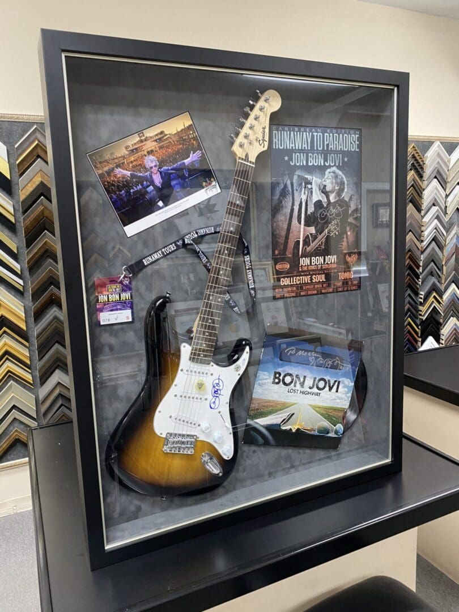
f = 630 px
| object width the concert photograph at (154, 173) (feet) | 0.8 |
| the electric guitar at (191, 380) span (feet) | 3.3 |
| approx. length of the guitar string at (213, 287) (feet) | 2.3 |
